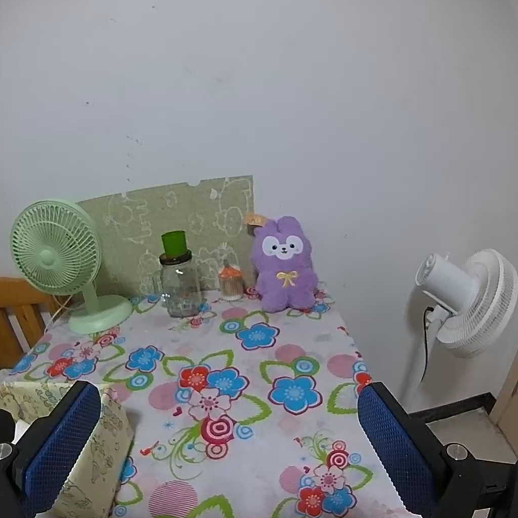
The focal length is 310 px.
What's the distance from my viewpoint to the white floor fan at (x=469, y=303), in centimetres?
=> That's 58.2 centimetres.
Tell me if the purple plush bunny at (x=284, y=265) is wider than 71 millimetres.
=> Yep
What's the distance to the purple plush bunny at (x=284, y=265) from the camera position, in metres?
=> Roughly 0.659 metres.
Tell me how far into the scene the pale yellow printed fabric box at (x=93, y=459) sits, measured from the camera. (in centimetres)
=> Depth: 27.0 centimetres.
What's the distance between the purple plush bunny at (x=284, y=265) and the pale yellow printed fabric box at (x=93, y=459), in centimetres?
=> The distance is about 52.3 centimetres.
